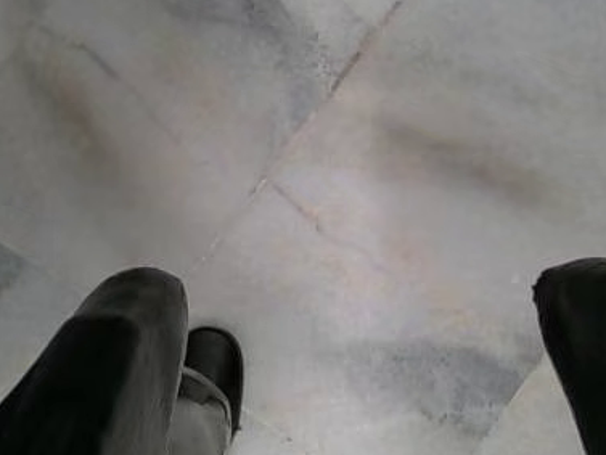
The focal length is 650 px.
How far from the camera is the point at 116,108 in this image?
23.92 inches

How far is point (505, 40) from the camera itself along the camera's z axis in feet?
2.074

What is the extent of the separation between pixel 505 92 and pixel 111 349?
61.8 centimetres

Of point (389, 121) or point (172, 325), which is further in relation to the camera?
point (389, 121)

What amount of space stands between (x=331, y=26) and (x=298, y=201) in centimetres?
17.0

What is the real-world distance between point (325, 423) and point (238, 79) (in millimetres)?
338

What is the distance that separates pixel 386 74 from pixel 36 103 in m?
0.335

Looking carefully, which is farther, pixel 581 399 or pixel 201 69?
pixel 201 69

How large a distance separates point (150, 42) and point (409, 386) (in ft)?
1.346

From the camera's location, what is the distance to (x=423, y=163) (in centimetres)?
62.7

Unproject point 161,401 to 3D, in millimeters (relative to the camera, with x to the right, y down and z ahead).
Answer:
(-18, 22, 83)

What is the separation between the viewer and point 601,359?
84 millimetres

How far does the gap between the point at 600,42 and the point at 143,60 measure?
17.29 inches

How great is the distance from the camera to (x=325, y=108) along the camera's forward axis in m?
0.621

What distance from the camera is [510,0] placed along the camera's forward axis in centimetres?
63.3

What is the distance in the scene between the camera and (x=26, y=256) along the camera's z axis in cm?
60.5

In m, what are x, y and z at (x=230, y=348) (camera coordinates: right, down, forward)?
(-0.068, 0.113, 0.608)

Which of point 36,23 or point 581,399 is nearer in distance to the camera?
point 581,399

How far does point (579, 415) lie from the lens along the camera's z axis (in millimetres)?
92

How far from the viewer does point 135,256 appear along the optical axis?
0.611 meters

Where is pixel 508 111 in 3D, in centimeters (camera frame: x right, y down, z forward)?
(19.7, -11.2, 63.3)
